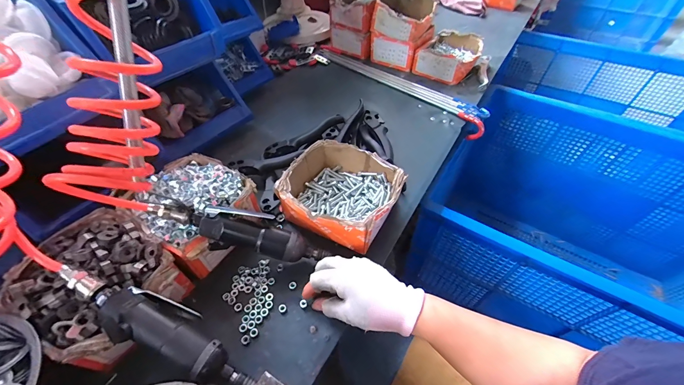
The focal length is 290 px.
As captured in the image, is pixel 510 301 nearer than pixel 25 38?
No

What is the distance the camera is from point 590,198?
3.213 feet

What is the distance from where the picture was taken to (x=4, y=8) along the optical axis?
1.179ft

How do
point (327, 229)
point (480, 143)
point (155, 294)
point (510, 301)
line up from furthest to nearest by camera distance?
point (480, 143) > point (510, 301) > point (327, 229) > point (155, 294)

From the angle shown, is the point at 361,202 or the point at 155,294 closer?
the point at 155,294

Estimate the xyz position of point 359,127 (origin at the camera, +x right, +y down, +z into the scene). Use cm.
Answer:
(3.6, -13.1, 58.4)

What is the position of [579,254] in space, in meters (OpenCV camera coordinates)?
(0.903, 0.236, 1.098)

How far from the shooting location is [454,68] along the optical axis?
2.381 feet

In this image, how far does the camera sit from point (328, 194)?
49.3cm

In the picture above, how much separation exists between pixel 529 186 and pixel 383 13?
807 millimetres

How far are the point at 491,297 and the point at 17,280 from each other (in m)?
0.865

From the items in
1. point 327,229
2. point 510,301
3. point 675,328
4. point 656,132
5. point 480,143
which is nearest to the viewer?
point 327,229

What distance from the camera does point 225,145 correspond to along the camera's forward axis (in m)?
0.613

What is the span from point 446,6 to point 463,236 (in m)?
1.013

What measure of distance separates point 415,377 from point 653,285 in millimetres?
1134

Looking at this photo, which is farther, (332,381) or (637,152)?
(637,152)

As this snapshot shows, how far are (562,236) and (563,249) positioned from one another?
0.165ft

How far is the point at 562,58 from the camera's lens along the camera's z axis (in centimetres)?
123.6

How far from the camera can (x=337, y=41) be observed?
87.3 cm

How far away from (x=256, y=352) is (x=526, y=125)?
39.06 inches

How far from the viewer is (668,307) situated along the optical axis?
45.8 cm

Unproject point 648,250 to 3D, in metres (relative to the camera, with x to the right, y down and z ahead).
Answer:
(1.033, 0.197, 0.971)

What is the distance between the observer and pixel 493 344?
0.317 metres
